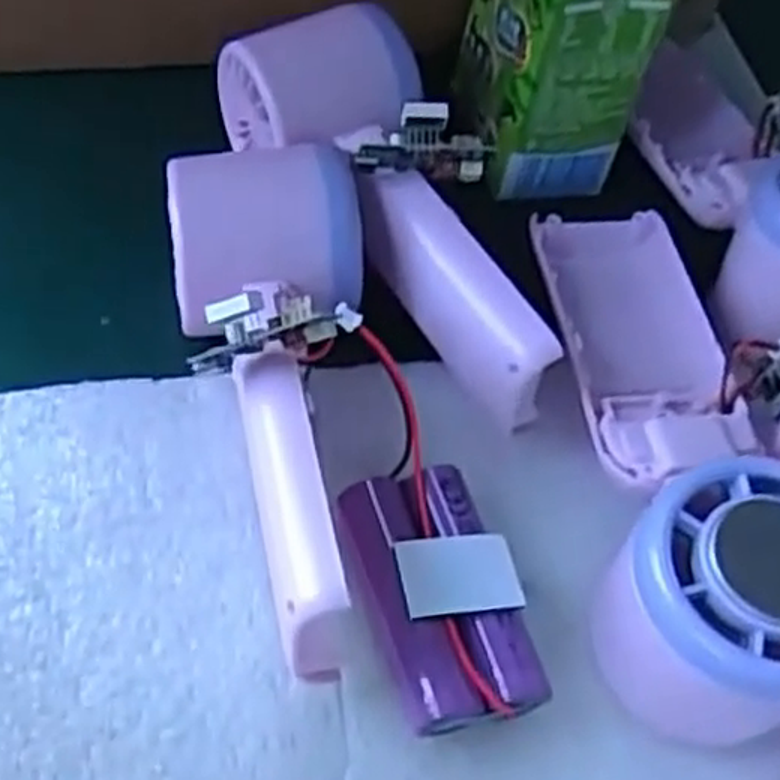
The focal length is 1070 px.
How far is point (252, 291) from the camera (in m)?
0.262
